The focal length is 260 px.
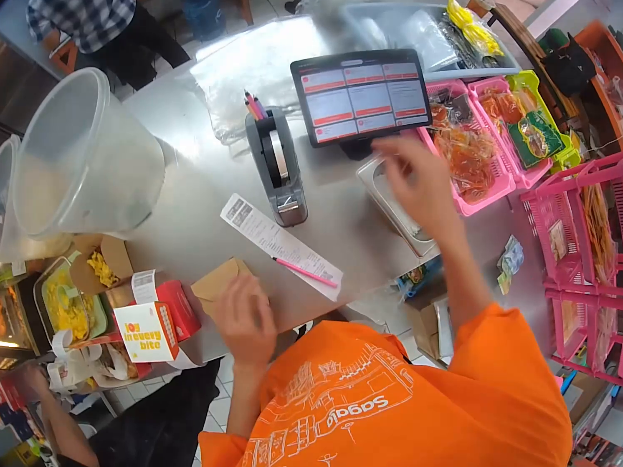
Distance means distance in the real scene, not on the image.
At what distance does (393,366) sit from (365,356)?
2.29 inches

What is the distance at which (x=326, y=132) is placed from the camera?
0.417 m

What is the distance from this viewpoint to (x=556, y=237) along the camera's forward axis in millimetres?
485

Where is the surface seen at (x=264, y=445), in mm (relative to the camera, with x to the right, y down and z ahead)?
(-57, 245, 219)

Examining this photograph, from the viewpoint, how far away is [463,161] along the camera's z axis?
1.521 ft

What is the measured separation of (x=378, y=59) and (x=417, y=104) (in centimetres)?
11.4

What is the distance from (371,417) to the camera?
197 mm

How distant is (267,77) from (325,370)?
55.0cm

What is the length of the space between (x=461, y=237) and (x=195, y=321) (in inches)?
18.51

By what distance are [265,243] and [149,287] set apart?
0.245m

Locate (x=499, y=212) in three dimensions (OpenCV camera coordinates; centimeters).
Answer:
(46.7, -5.3, 51.1)

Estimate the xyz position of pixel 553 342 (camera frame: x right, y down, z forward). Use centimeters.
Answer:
(77.0, 35.1, 48.2)

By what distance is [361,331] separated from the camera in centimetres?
42.9

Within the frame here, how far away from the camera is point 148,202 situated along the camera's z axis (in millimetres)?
467

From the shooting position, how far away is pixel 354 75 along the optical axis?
38.7 cm

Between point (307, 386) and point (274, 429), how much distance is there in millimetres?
86

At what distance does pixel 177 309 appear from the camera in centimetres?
40.7

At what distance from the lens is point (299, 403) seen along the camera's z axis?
0.969 feet
